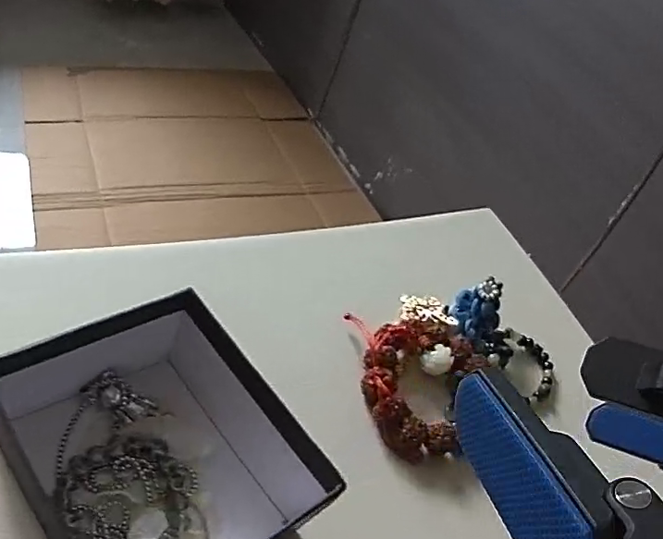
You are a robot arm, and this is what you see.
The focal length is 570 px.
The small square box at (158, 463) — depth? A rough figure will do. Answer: approx. 242 millimetres
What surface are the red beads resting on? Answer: A pale, off-white tabletop
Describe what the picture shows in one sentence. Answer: A gripper with blue pads reaches toward a pile of beaded bracelets and trinkets on a pale table, next to an open box holding silvery jewelry.
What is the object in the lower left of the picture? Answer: An open box with jewelry inside
